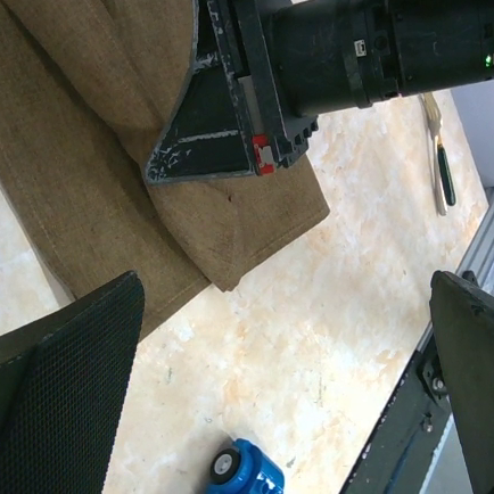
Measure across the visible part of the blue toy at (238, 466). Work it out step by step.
Physical size ≈ 5.1 cm
Edges: (211, 466), (278, 466)
Size in pixels = 278 − 211 = 67 px
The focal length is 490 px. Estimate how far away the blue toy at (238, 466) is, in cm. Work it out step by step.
Distance = focal length × physical size / size in pixels = 490 × 5.1 / 67 = 37.3 cm
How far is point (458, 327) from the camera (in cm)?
12.5
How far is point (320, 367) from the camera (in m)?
0.47
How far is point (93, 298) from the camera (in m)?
0.12
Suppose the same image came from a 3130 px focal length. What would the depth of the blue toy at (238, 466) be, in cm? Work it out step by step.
Distance = focal length × physical size / size in pixels = 3130 × 5.1 / 67 = 238.3 cm
